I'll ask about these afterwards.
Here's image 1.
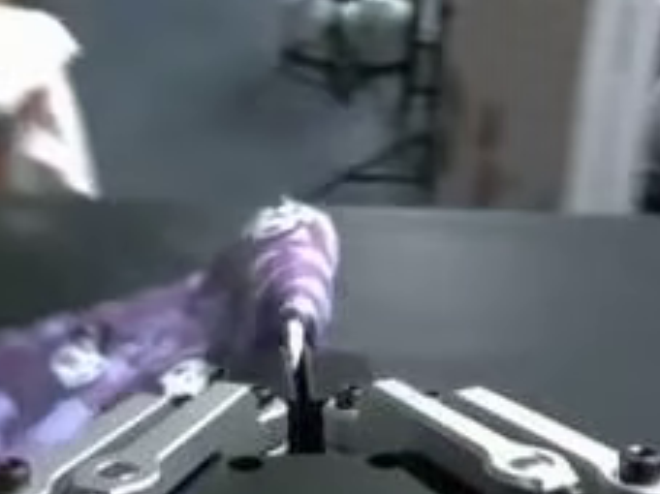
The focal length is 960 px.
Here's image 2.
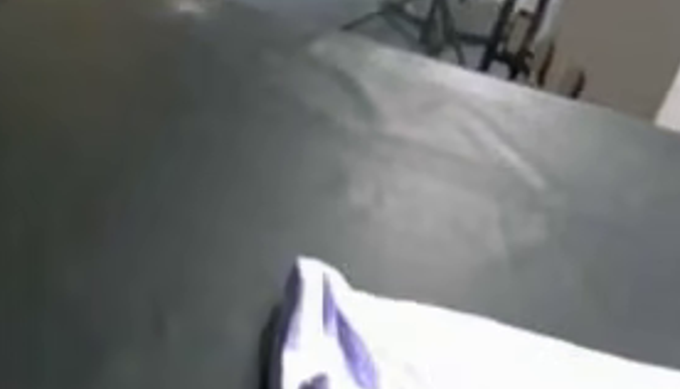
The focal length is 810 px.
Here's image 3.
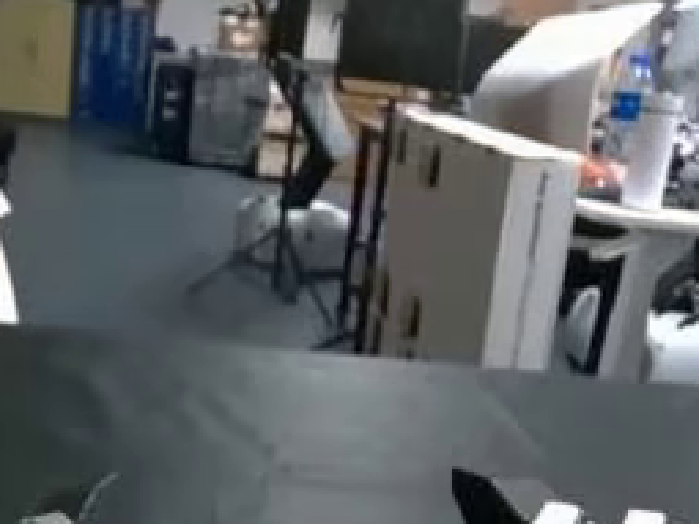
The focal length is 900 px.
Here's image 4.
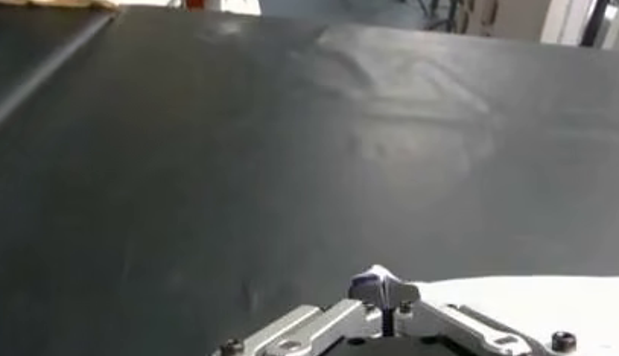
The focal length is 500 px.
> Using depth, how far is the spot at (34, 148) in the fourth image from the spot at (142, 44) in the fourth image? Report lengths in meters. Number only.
0.17
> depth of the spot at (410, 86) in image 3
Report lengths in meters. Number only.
2.35
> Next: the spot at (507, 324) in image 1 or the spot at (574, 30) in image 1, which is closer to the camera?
spot at (507, 324) in image 1
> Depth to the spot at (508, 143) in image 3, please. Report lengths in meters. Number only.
1.53
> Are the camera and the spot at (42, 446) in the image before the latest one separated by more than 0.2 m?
Yes.
